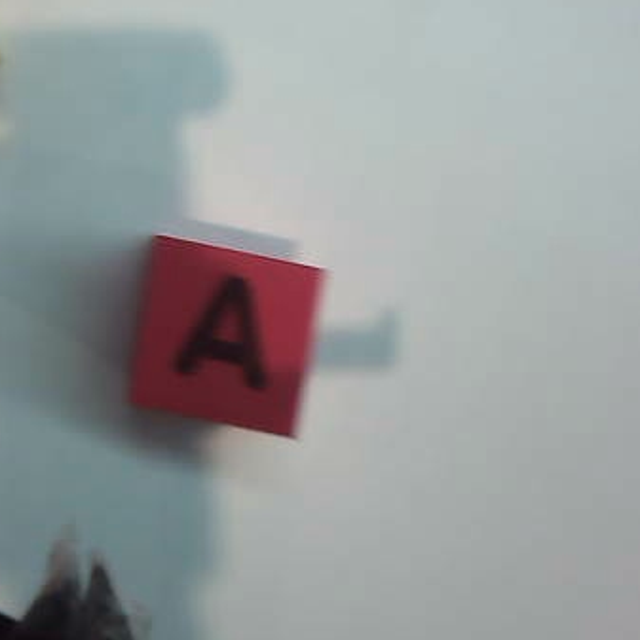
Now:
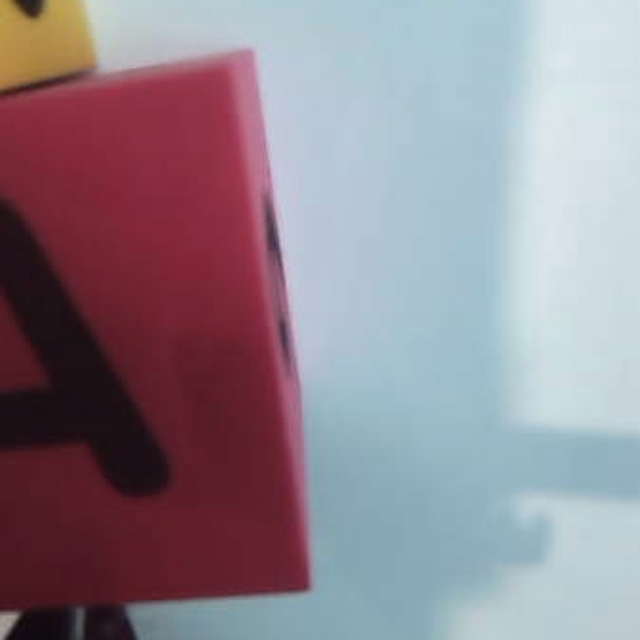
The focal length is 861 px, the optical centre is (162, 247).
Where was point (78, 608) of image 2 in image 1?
on the gripper
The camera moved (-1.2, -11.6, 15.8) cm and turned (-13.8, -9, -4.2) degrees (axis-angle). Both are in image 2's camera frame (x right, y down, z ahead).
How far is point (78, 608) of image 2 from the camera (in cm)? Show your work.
Match in image 1: it moves with the camera, so can't triangulate
Estimated depth ≈ 8.6 cm
